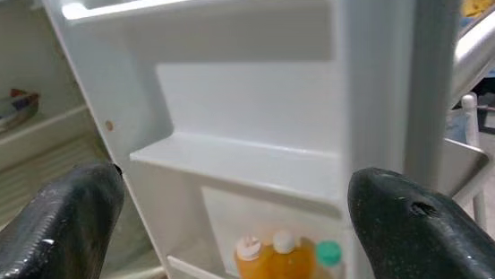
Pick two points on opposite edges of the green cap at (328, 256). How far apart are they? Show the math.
Physical size ≈ 2.9 cm
Opposite edges: (328, 241), (328, 265)
Apparent size = 265 - 241 = 24 px
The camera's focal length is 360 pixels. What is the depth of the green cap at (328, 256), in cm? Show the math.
Distance = focal length · physical size / apparent size = 360 · 2.9 / 24 = 43.5 cm
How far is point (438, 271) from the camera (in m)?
0.066
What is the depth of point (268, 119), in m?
0.423
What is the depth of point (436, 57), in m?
0.302
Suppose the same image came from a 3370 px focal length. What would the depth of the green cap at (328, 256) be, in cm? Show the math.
Distance = focal length · physical size / apparent size = 3370 · 2.9 / 24 = 407.2 cm
